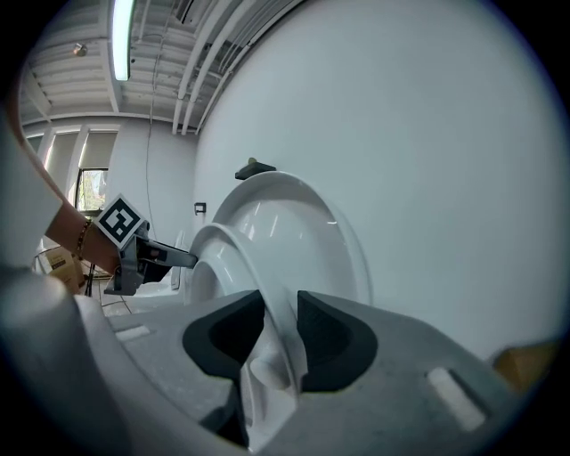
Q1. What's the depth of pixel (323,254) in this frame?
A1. Approx. 0.144 m.

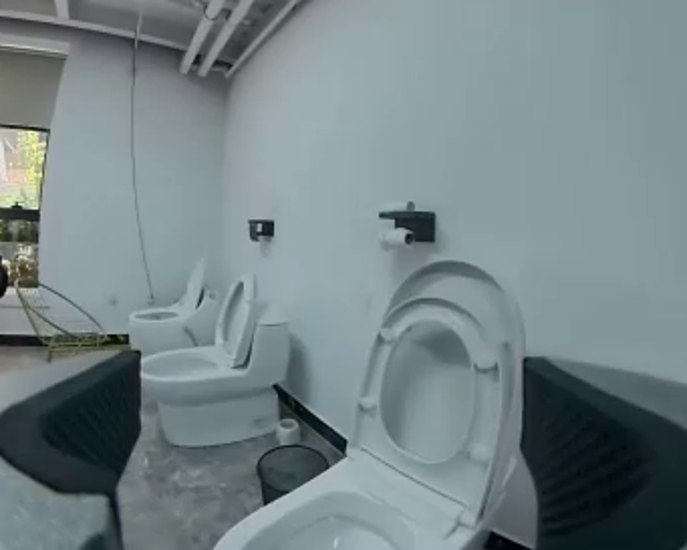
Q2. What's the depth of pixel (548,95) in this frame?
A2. Approx. 0.631 m.

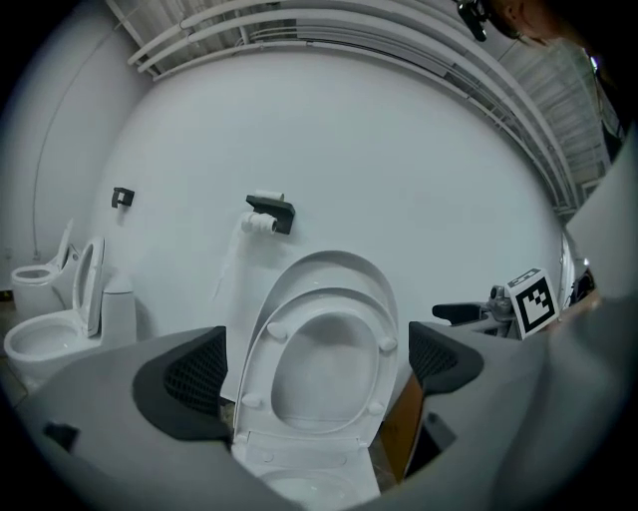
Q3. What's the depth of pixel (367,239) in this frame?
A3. Approx. 0.579 m.

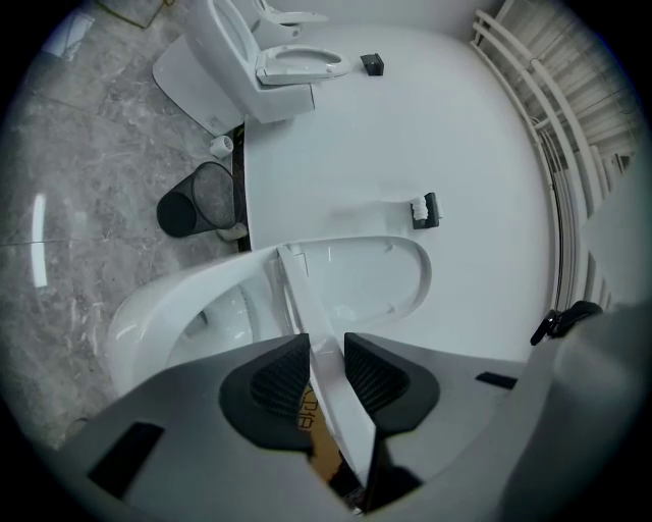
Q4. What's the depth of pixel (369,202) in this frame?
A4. Approx. 0.748 m.

